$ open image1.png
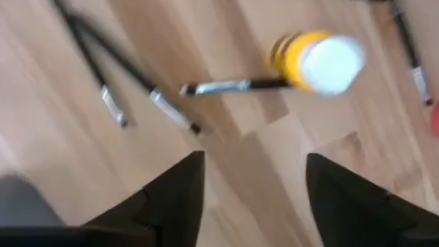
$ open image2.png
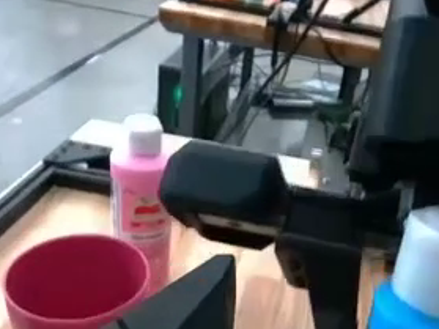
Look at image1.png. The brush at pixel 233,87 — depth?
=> about 24.0 cm
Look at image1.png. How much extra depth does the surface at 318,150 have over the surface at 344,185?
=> about 18.0 cm
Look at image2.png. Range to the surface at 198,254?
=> about 52.9 cm
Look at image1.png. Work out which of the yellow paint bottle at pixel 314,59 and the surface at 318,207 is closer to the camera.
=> the surface at 318,207
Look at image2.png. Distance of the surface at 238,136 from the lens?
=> about 236.5 cm
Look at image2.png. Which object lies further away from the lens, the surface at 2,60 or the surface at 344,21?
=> the surface at 2,60
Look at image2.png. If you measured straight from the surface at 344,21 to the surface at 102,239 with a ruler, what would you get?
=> about 143.3 cm
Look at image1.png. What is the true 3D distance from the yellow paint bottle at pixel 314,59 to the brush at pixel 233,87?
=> about 10.2 cm
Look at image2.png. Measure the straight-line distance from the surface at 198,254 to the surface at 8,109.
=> about 257.4 cm
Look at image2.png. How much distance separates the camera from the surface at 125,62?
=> about 369.8 cm
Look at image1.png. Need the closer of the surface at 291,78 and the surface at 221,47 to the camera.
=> the surface at 291,78
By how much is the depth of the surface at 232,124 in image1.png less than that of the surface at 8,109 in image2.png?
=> 260.0 cm
